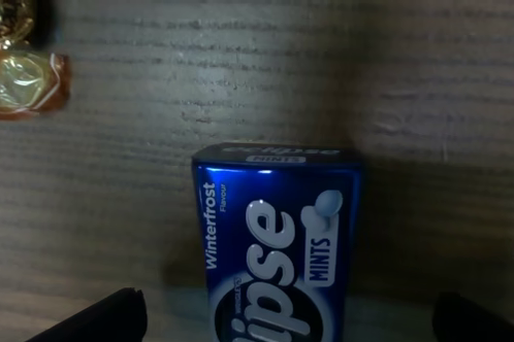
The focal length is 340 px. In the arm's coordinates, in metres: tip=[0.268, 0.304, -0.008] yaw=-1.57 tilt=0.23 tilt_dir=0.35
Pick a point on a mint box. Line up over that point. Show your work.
Mint box: pixel (274, 257)
Going straight down, the gripper lands at: (294, 292)
Error right in the picture: about -0.004 m
Error up in the picture: about 0.020 m
Picture right, in the arm's axes = (cos(yaw), sin(yaw)) = (cos(-1.57), sin(-1.57)) = (0.001, -1.000)
Picture up, in the arm's axes = (-sin(yaw), cos(yaw)) = (1.000, 0.001)
Move = error right * picture right + error up * picture up = -0.004 * (0.001, -1.000) + 0.020 * (1.000, 0.001) = (0.020, 0.004) m
Target = tip + move = (0.268, 0.304) + (0.020, 0.004) = (0.288, 0.308) m
Distance to move = sqrt(0.020^2 + 0.004^2) = 0.02040 m
Already lined up (within 0.02 m)? 0.02040 >= 0.02, so no
